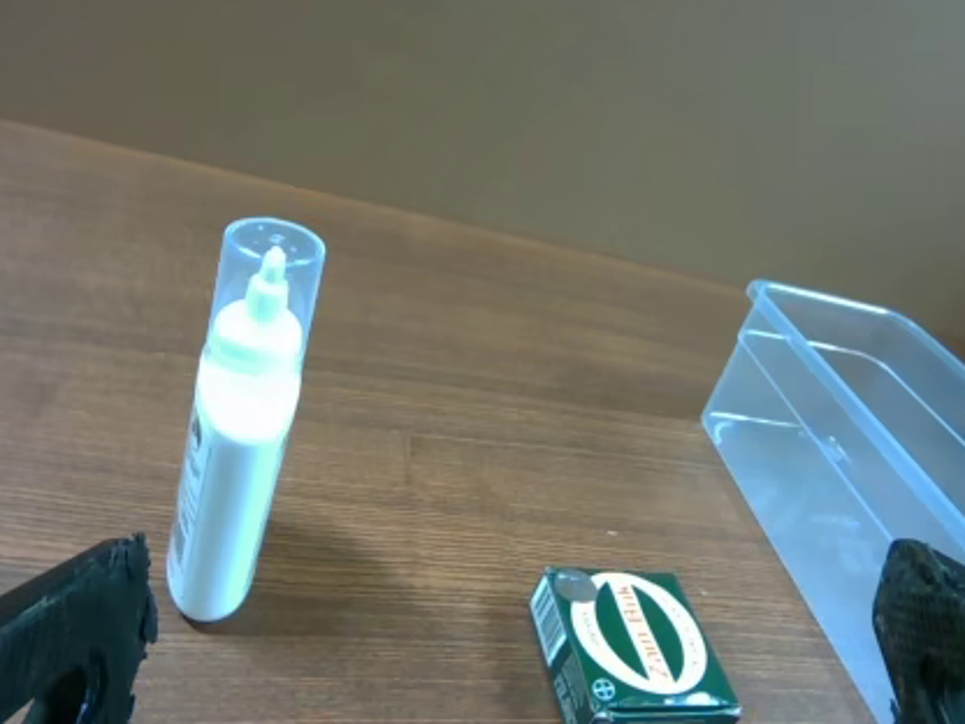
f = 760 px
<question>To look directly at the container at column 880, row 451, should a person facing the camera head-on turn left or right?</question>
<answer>left</answer>
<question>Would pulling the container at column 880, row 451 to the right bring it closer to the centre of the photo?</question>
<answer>no</answer>
